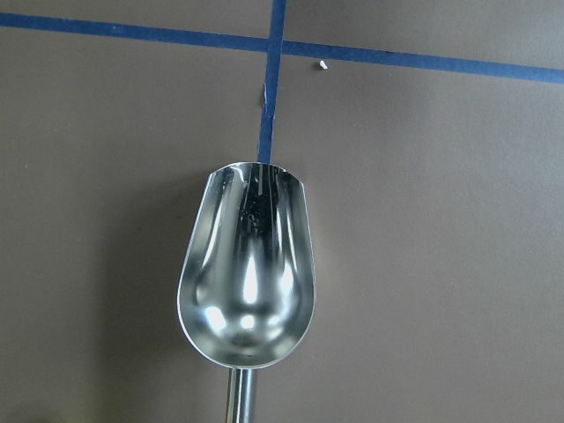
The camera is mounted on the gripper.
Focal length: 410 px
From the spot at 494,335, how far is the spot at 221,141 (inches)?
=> 10.8
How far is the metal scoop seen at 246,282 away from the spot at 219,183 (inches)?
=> 3.0
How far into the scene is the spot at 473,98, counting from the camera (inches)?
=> 12.5
